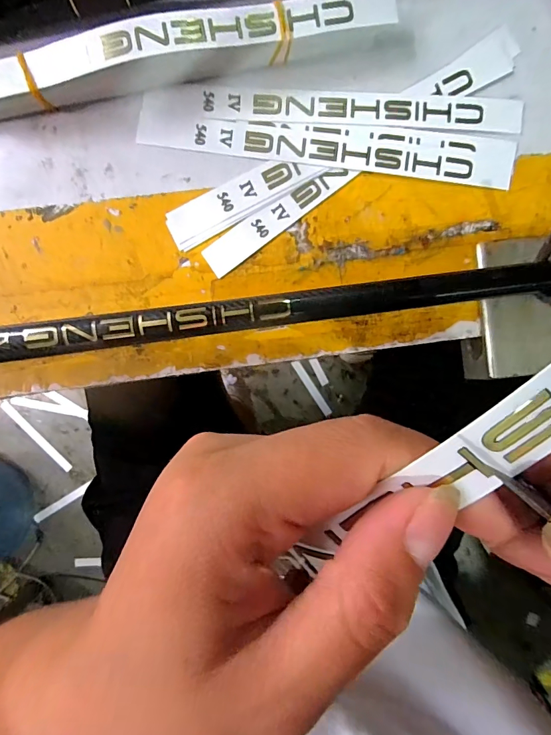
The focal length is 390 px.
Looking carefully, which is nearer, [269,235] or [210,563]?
[210,563]

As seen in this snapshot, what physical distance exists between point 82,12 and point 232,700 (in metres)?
0.317

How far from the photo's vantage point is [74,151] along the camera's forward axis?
23.8cm

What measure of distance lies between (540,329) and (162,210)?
246 millimetres

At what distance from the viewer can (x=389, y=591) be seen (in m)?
0.080

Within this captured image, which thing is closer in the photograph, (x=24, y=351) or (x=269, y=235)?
(x=24, y=351)

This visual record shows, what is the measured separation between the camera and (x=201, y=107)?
0.780 feet

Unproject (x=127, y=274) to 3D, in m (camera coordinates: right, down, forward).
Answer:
(-0.092, -0.058, 0.243)

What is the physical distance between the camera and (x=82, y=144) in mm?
238

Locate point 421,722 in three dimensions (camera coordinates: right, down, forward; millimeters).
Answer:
(76, 185, 204)

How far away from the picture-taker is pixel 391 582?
81mm

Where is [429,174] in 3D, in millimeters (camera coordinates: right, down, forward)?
(95, -119, 243)

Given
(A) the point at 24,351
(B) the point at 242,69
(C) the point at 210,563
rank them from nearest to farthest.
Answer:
(C) the point at 210,563 → (A) the point at 24,351 → (B) the point at 242,69

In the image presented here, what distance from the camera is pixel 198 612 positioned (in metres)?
0.079

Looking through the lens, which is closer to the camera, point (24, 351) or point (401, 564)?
point (401, 564)

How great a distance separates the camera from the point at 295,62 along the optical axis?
0.237 meters

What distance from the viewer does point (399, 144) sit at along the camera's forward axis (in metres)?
0.240

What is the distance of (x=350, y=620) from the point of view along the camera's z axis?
0.260ft

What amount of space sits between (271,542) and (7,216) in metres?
0.258

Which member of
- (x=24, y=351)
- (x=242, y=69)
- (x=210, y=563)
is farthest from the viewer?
(x=242, y=69)

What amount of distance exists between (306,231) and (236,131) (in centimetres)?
7.4

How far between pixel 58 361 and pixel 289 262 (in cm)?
15.5

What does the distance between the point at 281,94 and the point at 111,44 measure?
9.6cm
